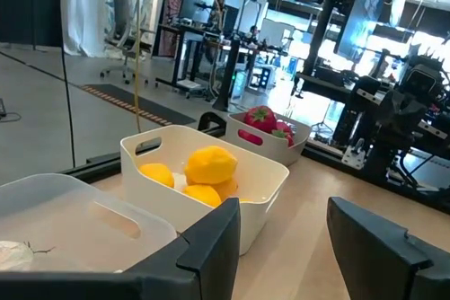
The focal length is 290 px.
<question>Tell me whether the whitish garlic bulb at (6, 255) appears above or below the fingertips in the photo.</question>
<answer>Below.</answer>
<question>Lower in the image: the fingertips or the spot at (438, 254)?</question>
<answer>The spot at (438, 254).</answer>
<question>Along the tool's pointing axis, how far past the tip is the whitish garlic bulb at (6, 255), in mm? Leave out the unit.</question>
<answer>110</answer>
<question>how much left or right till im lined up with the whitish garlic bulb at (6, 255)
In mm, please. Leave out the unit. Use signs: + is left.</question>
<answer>225</answer>
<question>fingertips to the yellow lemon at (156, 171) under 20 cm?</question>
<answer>No.</answer>
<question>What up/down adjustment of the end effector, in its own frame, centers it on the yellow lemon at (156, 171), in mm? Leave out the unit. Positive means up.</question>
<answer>-79</answer>
